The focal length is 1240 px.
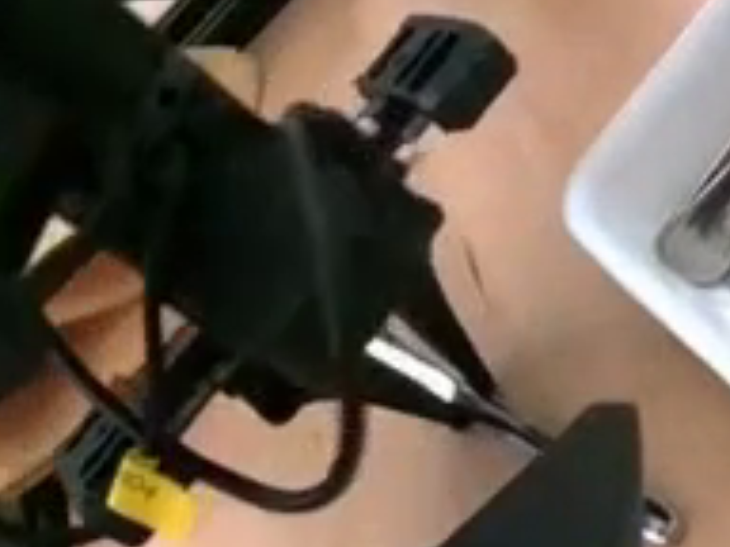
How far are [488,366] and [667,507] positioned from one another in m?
0.102

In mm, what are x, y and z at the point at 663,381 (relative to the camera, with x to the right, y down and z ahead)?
(91, 33, 372)

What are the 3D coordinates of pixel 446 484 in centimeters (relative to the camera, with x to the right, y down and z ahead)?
(2.9, 7.1, 42.4)

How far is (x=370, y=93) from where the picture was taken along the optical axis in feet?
1.329

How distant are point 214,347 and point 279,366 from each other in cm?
2.9

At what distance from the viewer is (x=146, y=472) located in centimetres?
37.1

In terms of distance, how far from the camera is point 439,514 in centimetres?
42.0

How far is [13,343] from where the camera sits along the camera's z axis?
28.3 cm

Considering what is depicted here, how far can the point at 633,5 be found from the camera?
18.71 inches

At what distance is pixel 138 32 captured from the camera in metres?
0.345

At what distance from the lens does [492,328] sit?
17.52 inches

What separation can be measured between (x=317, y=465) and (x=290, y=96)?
0.236m

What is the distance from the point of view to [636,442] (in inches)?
3.80

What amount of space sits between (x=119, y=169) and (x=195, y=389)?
78mm

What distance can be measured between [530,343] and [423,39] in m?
0.109

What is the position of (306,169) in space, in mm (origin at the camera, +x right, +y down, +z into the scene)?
(-14, -28, 339)

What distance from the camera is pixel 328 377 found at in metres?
0.355

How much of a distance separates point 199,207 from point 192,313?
0.103 feet
